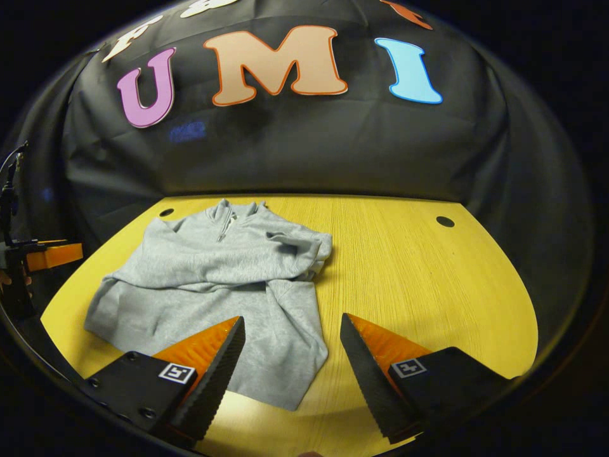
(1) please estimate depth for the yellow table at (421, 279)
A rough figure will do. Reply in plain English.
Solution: The distance from the camera to the yellow table at (421, 279) is 31 centimeters.
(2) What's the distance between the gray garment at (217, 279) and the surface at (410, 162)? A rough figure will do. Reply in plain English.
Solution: A straight line from the gray garment at (217, 279) to the surface at (410, 162) would be 59 centimeters long.
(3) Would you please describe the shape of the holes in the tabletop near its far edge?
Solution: They are round, appearing as dark ovals from this angle.
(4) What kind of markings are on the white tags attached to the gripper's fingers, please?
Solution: The tags have black-and-white, blocky square patterns like fiducial markers.
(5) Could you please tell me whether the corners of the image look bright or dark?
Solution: The corners of the image look dark.
